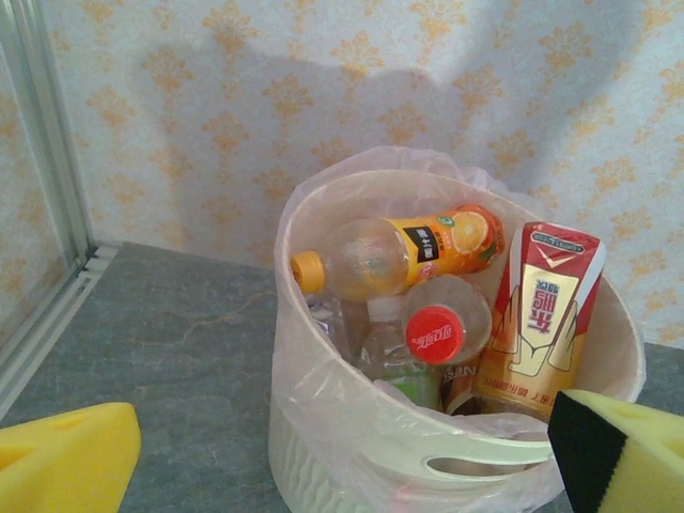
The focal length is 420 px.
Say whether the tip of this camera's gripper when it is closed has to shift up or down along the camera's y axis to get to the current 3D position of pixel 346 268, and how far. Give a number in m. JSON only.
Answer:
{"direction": "up", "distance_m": 0.026}

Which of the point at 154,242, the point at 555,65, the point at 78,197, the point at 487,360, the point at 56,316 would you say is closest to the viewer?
the point at 487,360

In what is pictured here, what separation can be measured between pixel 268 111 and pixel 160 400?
1.209ft

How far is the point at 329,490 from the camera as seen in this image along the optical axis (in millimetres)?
330

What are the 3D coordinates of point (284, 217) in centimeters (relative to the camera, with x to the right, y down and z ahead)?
(-3.7, -2.8, 29.8)

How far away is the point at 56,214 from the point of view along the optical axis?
58.8cm

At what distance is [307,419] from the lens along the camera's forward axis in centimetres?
23.6

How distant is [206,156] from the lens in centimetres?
56.0

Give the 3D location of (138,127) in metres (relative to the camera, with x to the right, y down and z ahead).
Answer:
(-0.255, -0.167, 0.537)

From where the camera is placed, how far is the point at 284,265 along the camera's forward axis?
0.876 ft

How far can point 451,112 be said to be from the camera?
0.502 meters

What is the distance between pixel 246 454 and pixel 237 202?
33.3 centimetres

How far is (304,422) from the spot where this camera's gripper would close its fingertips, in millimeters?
158

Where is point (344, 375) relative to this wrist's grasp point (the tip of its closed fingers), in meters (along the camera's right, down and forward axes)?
(0.003, 0.028, 0.128)

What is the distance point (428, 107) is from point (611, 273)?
1.338 ft

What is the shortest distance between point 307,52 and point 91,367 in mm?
447

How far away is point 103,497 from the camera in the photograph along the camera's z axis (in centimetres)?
8.3

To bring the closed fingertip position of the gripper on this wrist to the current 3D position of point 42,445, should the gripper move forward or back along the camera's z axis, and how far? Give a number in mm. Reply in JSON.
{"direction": "back", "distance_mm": 22}

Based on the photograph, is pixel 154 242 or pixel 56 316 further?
pixel 154 242

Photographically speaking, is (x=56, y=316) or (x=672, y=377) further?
(x=672, y=377)

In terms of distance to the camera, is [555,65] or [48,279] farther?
[48,279]

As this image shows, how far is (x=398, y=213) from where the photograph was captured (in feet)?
1.337

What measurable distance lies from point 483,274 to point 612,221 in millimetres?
324

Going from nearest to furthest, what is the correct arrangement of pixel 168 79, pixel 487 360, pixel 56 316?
pixel 487 360 → pixel 168 79 → pixel 56 316

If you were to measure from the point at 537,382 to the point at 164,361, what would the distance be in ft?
1.415

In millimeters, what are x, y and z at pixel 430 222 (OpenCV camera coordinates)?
(77, -29, 347)

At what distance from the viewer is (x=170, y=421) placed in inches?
18.65
